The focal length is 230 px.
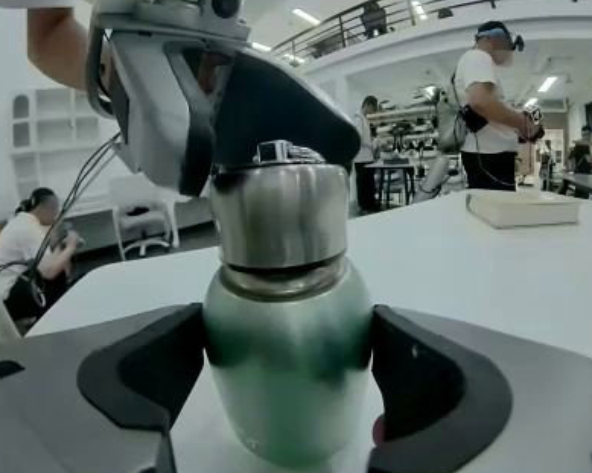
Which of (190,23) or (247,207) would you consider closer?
(247,207)

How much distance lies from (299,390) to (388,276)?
0.21m

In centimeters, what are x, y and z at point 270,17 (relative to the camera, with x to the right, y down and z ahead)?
(-52.3, -481.3, 368.7)

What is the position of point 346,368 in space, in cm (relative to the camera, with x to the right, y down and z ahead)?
(1.7, 4.6, 7.5)

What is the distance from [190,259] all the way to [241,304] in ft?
1.00

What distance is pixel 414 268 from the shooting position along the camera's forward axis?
269 mm

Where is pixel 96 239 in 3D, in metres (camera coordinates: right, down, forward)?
(-2.141, 0.104, 2.002)

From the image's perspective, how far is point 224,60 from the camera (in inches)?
4.31

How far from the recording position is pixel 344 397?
0.08 meters

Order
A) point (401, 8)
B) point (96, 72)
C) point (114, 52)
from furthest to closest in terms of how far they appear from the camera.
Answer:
point (401, 8) → point (96, 72) → point (114, 52)

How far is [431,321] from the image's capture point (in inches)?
2.70

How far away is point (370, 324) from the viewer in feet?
0.27

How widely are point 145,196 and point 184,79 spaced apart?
2.74 meters

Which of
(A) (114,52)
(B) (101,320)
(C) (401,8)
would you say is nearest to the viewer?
(A) (114,52)

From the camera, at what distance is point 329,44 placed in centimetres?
348.0

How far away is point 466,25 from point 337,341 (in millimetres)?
3979

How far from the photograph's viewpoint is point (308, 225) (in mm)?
63

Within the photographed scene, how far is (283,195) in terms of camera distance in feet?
0.20

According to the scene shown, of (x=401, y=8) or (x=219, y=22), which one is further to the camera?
(x=401, y=8)

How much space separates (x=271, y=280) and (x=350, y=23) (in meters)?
5.04

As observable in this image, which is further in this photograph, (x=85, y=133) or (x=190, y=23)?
(x=85, y=133)

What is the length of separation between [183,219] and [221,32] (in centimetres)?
298.0

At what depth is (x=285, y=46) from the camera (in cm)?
405.2
